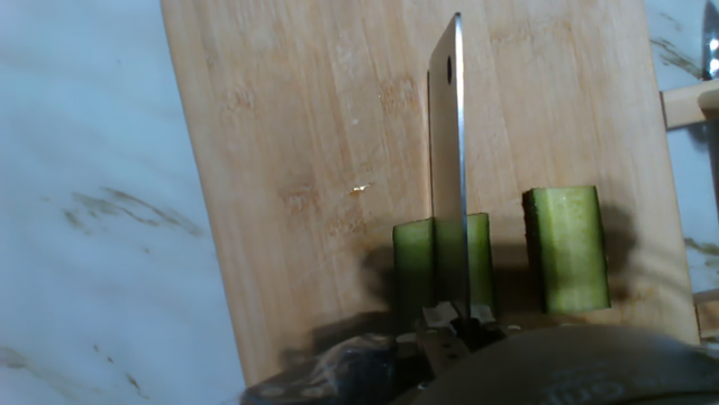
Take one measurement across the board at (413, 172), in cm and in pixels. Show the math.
Actual size ≈ 23.4 cm
Endpoints: (204, 193), (667, 148)
Size in pixels = √((667 − 204)² + (193 − 148)²) = 465 px
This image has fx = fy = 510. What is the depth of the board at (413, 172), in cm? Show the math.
Distance = focal length × actual size / size in pixels = 510 × 23.4 / 465 = 25.7 cm
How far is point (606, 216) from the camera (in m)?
0.259
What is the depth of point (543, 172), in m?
0.258
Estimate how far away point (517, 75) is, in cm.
25.4
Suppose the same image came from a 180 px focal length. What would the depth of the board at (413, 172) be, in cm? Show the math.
Distance = focal length × actual size / size in pixels = 180 × 23.4 / 465 = 9.1 cm
